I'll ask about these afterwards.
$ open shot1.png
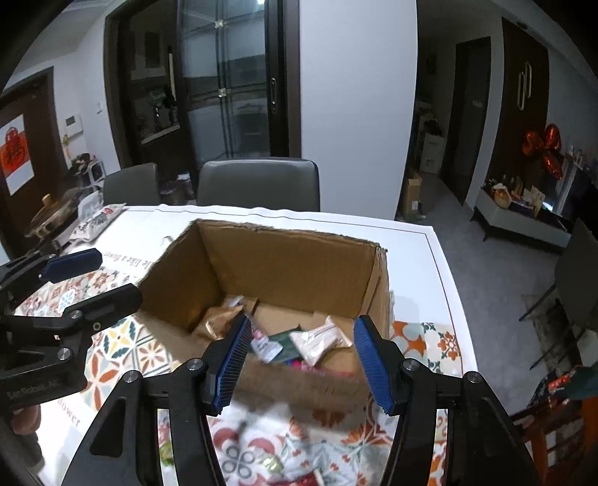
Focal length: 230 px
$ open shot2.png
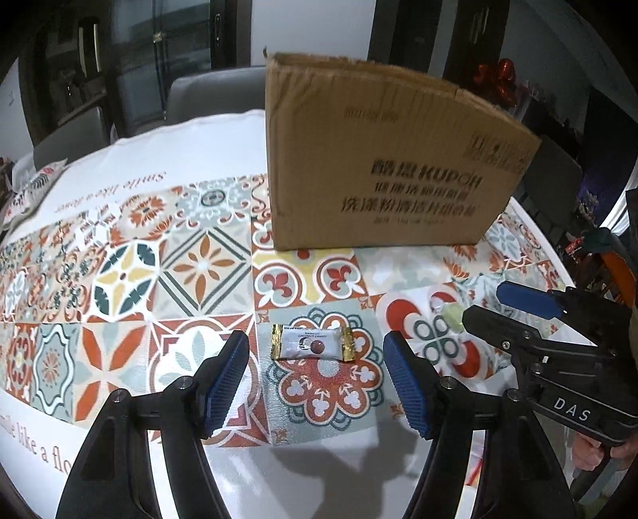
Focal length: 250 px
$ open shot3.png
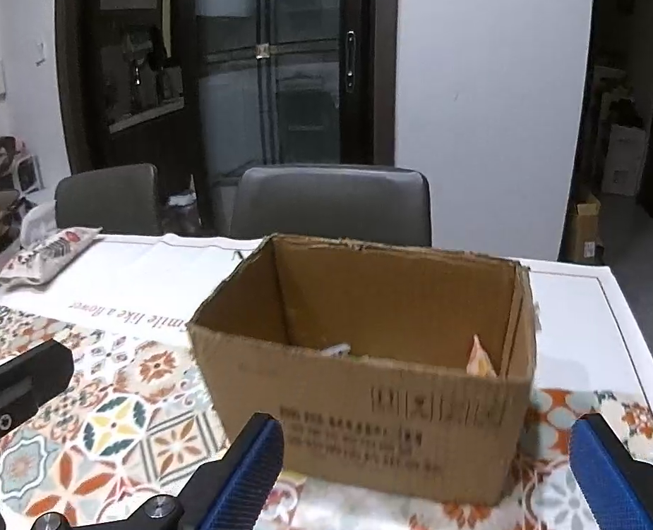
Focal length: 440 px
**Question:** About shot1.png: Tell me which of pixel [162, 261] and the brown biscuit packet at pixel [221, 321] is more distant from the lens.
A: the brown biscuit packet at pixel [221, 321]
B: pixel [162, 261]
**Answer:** A

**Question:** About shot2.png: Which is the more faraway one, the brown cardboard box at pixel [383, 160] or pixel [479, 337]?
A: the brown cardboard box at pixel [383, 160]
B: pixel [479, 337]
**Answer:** A

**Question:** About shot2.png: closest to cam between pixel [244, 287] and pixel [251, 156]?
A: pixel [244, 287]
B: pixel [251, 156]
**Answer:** A

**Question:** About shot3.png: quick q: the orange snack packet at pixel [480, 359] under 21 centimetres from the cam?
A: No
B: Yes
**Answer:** A

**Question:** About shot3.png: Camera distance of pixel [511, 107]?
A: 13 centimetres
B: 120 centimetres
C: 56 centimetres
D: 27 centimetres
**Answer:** B

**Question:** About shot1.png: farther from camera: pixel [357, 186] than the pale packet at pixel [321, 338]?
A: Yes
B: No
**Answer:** A

